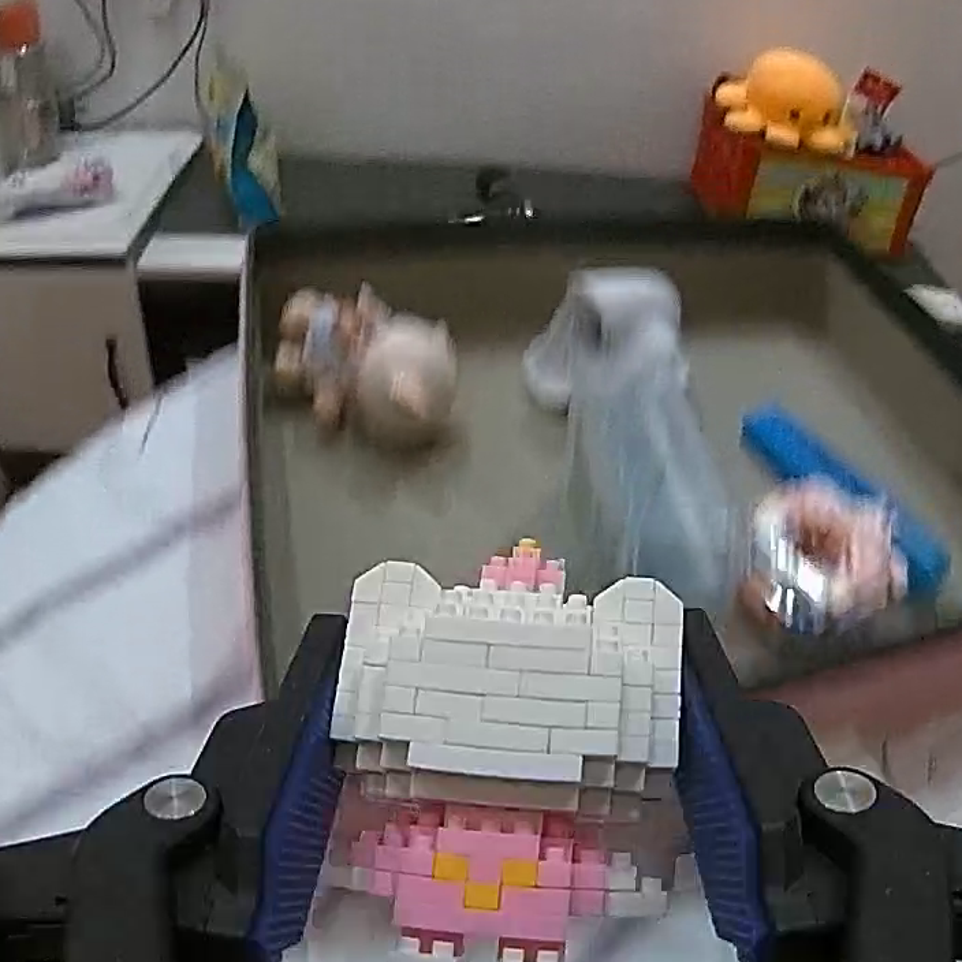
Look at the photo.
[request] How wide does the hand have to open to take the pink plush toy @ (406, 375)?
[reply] 36mm
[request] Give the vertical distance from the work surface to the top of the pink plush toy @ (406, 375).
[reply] 45mm
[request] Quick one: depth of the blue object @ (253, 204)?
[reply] 1065mm
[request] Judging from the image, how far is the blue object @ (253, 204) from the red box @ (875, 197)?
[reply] 897mm
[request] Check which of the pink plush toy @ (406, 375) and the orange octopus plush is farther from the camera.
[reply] The orange octopus plush
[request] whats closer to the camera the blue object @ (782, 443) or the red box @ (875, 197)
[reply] The blue object
